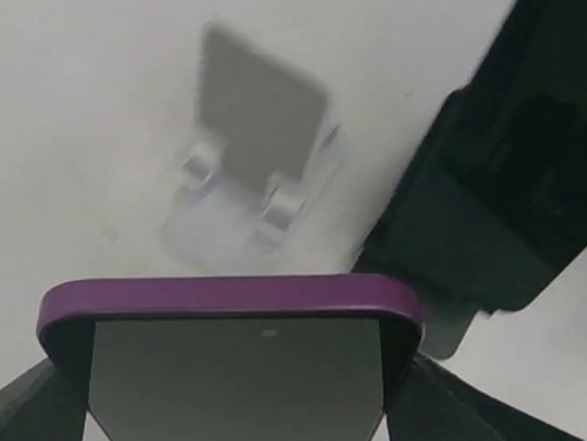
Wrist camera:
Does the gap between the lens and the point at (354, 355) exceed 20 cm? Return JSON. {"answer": false}
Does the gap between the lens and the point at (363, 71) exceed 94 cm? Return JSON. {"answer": false}
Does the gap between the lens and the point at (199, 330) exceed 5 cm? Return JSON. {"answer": true}
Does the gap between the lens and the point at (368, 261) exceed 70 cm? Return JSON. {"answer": false}
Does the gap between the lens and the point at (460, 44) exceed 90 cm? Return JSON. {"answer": false}
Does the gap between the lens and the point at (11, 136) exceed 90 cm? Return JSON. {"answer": false}
